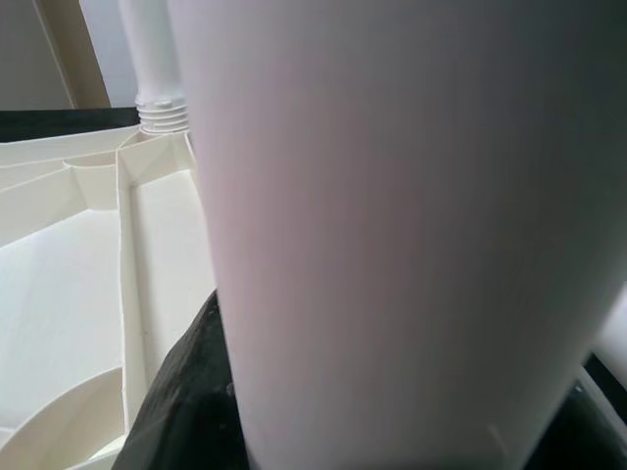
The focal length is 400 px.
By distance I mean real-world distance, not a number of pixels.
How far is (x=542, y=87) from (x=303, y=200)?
2.7 cm

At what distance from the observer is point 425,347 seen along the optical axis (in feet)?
0.17

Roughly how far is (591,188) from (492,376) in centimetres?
2.8

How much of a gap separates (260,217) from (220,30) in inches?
0.85

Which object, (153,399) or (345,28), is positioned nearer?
(345,28)

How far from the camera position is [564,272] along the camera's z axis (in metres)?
0.05

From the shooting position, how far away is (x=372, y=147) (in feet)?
0.14

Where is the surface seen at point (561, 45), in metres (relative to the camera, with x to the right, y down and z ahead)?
(0.024, -0.018, 0.037)

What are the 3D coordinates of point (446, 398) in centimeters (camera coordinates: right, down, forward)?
(1.9, 2.4, 5.6)

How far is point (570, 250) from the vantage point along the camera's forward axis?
4.6 centimetres

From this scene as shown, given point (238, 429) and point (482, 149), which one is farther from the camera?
point (238, 429)

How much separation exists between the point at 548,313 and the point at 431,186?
25mm

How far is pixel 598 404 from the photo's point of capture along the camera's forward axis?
0.200 feet

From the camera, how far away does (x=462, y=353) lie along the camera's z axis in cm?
5.2

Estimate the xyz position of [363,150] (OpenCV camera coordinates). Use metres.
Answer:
(0.005, -0.009, 0.042)

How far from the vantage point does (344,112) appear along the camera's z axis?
0.04 metres

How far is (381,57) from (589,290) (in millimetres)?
40

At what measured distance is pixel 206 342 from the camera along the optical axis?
6.5cm

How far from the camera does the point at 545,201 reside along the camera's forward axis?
4.3 centimetres

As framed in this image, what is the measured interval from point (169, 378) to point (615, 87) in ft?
0.22
